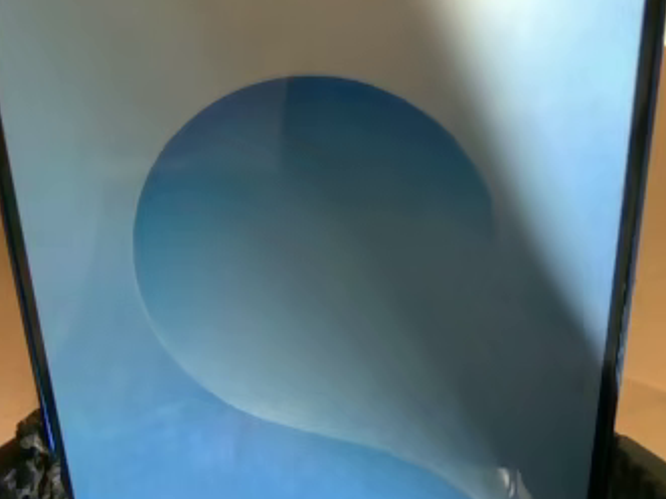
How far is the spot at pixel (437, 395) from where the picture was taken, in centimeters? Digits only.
8.6
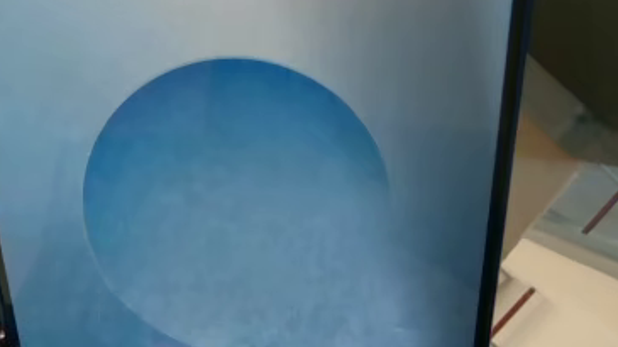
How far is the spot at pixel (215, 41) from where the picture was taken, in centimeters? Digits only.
7.4
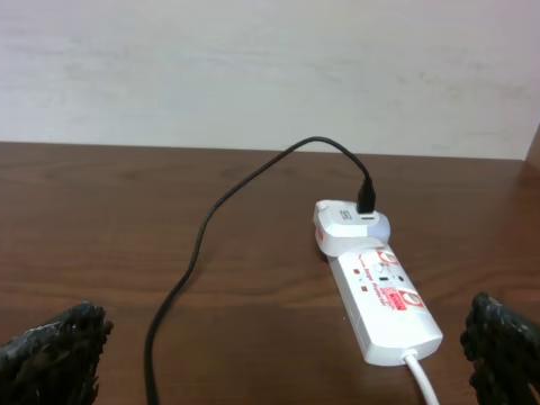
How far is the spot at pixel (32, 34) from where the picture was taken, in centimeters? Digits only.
51.0
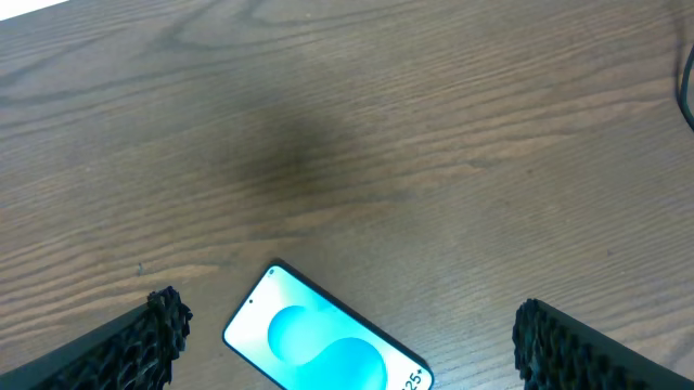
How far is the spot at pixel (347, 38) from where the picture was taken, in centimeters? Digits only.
36.8
